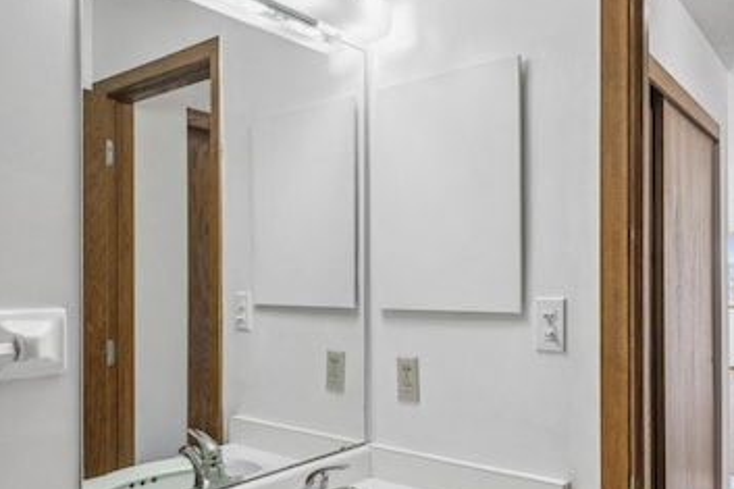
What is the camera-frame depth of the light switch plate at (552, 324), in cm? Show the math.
Opposite edges: (550, 296), (550, 353)
Physical size across the view ≈ 12.0 cm
Apparent size = 353 − 296 = 57 px
Focal length ≈ 630 px
Distance from the camera = focal length × physical size / apparent size = 630 × 12.0 / 57 = 132.6 cm
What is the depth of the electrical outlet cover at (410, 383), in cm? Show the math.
Opposite edges: (407, 357), (409, 404)
Physical size across the view ≈ 11.4 cm
Apparent size = √((409 − 407)² + (404 − 357)²) = 47 px
Distance from the camera = focal length × physical size / apparent size = 630 × 11.4 / 47 = 152.8 cm
